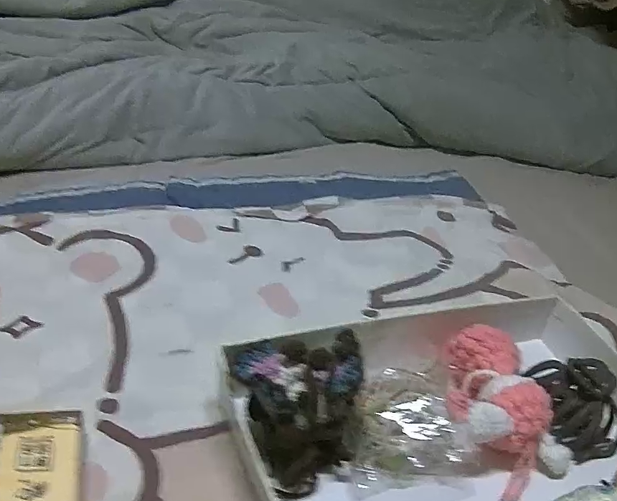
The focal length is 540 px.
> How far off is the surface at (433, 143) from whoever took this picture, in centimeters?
87.6 centimeters.
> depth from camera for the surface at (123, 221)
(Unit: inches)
20.4 inches.
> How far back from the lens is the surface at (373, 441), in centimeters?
31.4 centimeters.
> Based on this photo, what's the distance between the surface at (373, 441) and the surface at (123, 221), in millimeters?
339 millimeters.
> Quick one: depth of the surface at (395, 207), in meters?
0.624 meters.
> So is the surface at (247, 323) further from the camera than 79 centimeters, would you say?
No.
